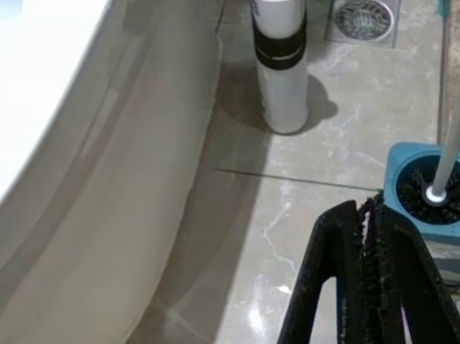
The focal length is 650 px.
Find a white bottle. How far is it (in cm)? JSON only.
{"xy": [279, 20], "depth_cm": 65.4}
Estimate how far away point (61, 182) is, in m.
0.42
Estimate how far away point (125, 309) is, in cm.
68.7
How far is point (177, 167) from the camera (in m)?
0.75
